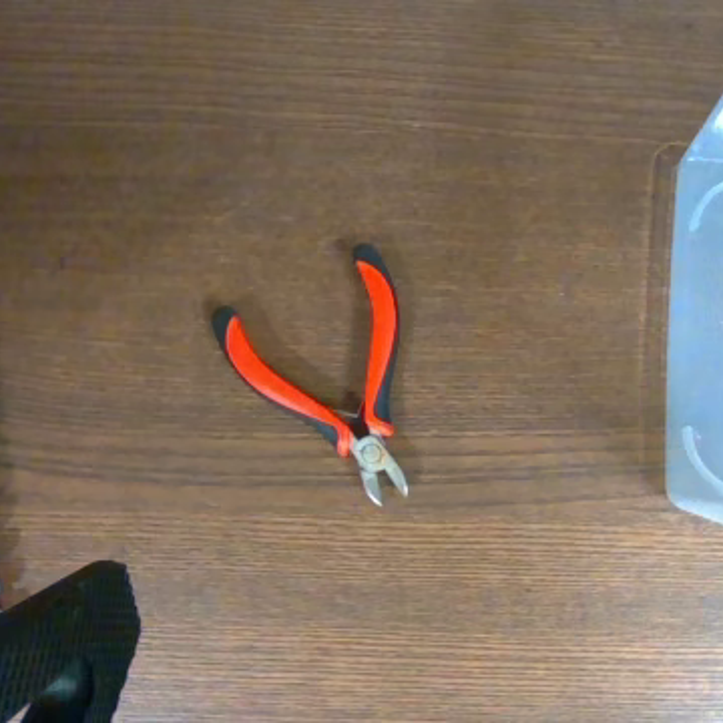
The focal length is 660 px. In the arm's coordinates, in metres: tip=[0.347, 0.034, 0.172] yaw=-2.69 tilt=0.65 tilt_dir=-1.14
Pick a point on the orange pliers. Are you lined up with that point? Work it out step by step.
Orange pliers: at (358, 430)
Where the gripper would land, going straight down: (439, 526)
Offset right in the image ≈ -0.035 m
Offset up in the image ≈ 0.039 m
Image right, in the arm's axes = (cos(yaw), sin(yaw)) = (cos(-2.69), sin(-2.69)) = (-0.900, -0.436)
Image up, in the arm's axes = (-sin(yaw), cos(yaw)) = (0.436, -0.900)
Move = offset right · image right + offset up · image up = -0.035 · (-0.900, -0.436) + 0.039 · (0.436, -0.900) = (0.049, -0.020) m
New position = tip + move = (0.347, 0.034) + (0.049, -0.020) = (0.396, 0.014) m
Length of the move = √(0.049² + (-0.020)²) = 0.053 m
Lined up (within 0.02 m)? 0.053 ≥ 0.02, so no
